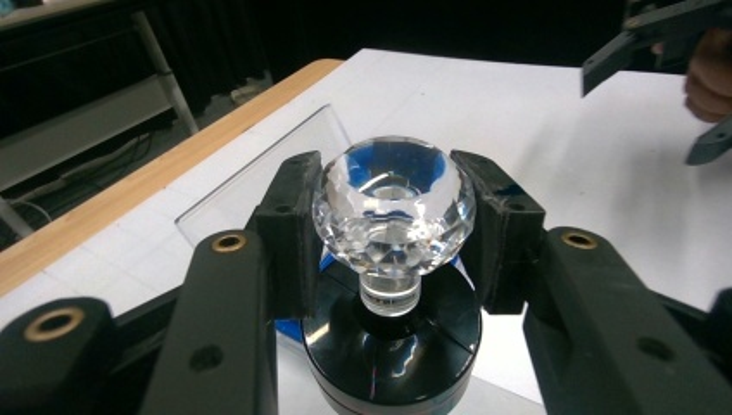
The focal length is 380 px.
Where along the depth axis is the point at (593, 144), counting from the camera, in inches? Roughly is fine.
14 inches
Do you think the point at (511, 147) or the point at (458, 118) is closer to the camera?
The point at (511, 147)
Is the distance from the camera to the point at (534, 168) smaller than the distance from the camera to the point at (382, 113)? (Y/N)
Y
Estimate the distance between the camera and the point at (130, 222). Use inches. Roughly is fine.
14 inches
what's the real distance the point at (130, 222) to the point at (534, 168)
Use inches. Roughly is fine.
15 inches
The point at (593, 144) and the point at (382, 113): distance, in inches? Roughly is fine.
9 inches
